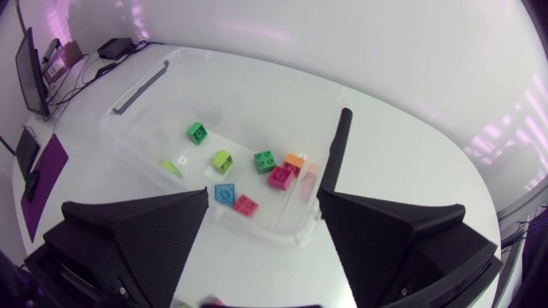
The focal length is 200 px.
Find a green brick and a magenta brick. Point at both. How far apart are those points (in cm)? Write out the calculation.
Green brick: pixel (265, 162), depth ~ 33.2 cm
Magenta brick: pixel (280, 176), depth ~ 32.0 cm
Difference in the image plane ~ 3.3 cm
Depth difference = 33.2 - 32.0 = 1.2 cm
Distance = sqrt(difference in the image plane**2 + depth difference**2) = sqrt(3.3**2 + 1.2**2) = 3.5 cm
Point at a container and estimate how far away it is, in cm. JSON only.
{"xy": [265, 107], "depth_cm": 28.5}
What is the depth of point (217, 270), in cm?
24.9
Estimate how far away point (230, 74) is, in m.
0.267
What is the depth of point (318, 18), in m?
0.390
